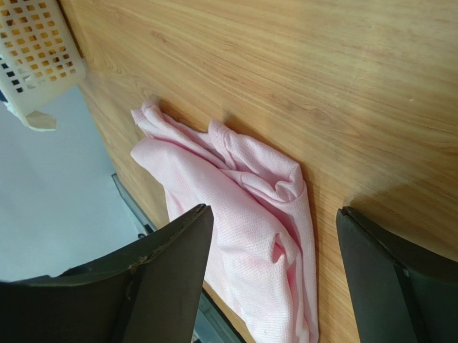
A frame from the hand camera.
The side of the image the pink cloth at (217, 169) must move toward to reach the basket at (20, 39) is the left.
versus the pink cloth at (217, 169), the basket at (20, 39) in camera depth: farther
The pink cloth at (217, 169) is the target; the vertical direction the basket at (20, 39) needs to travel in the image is down.
